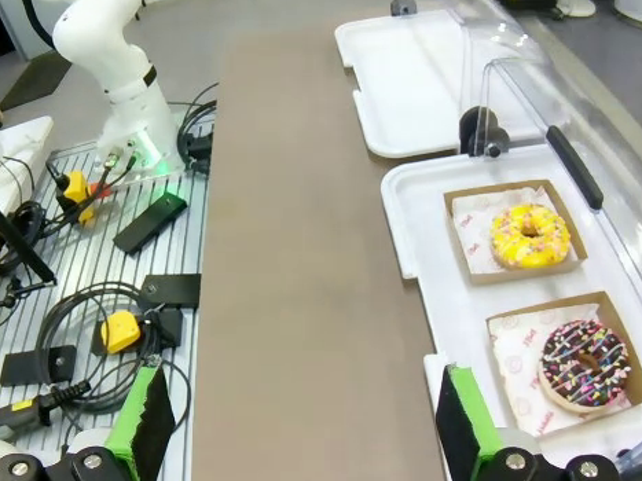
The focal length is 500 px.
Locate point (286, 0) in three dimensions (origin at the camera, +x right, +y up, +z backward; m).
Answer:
(-0.227, 1.753, -3.347)

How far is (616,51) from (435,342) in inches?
112.61

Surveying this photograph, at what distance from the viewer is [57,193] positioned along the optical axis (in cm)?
87.7

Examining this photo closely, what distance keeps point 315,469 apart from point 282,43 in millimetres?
873

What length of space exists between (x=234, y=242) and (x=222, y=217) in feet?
0.181

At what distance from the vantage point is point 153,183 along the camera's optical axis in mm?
987

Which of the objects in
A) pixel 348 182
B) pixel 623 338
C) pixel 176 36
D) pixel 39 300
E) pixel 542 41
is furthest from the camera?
pixel 176 36

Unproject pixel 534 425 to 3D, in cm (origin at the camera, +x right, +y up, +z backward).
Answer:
(20.1, -17.1, -41.4)

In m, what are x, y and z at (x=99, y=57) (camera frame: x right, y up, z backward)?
(-0.403, 0.341, -0.811)

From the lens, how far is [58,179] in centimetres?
88.7

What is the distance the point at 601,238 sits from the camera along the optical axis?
1.745 ft

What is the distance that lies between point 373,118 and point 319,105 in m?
0.129

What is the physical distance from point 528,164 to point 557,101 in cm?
19.1

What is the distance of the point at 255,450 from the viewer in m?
0.453

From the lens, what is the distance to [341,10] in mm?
3065

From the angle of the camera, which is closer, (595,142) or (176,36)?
(595,142)

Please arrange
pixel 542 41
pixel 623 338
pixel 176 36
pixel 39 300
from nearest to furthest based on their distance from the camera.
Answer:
pixel 623 338, pixel 39 300, pixel 542 41, pixel 176 36

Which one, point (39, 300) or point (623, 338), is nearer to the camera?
point (623, 338)

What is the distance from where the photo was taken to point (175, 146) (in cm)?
102.6

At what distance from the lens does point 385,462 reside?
42.6 cm

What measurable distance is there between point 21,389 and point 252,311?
45.5 cm

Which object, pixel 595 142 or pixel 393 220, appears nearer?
pixel 595 142

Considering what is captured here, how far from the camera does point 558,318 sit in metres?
0.469
